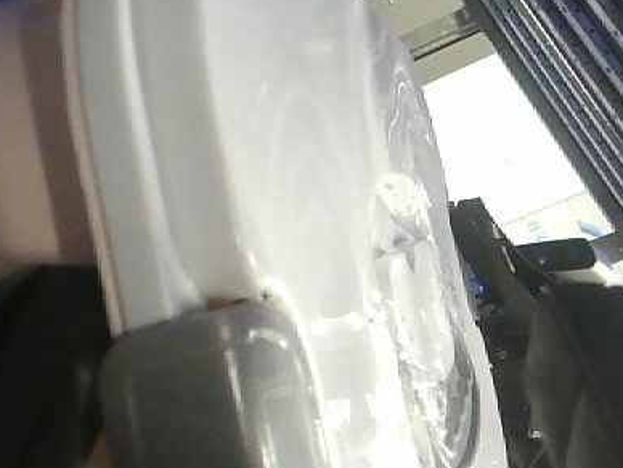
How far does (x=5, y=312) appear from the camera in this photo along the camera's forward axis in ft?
0.324

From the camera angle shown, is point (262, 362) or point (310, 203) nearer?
point (262, 362)

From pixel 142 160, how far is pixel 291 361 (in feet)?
0.105

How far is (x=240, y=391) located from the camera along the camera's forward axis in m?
0.091

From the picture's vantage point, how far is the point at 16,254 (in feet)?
0.389

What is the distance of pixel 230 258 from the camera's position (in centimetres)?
10.1

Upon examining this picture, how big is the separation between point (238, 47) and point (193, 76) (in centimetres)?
1.3

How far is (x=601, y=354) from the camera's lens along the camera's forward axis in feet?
0.304

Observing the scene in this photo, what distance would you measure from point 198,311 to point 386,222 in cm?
6.5

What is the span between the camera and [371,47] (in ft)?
0.587

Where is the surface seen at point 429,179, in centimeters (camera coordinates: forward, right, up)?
(20.2, 3.0, 1.4)

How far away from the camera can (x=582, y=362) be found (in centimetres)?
9.3

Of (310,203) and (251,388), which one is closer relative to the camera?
(251,388)

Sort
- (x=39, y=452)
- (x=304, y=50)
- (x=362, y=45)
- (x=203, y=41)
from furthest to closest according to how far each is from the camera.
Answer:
1. (x=362, y=45)
2. (x=304, y=50)
3. (x=203, y=41)
4. (x=39, y=452)

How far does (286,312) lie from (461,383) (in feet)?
0.292

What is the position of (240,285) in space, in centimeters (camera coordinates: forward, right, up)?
(10.1, -0.9, -0.6)

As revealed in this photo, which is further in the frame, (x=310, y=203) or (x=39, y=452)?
(x=310, y=203)

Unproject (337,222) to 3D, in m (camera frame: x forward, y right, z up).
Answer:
(0.132, 0.004, 0.002)

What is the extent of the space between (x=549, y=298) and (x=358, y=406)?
0.033 m

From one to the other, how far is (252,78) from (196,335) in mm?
43

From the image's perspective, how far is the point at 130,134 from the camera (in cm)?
10.2

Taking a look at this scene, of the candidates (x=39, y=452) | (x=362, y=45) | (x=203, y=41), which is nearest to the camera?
(x=39, y=452)

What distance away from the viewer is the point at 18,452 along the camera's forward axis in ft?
0.262
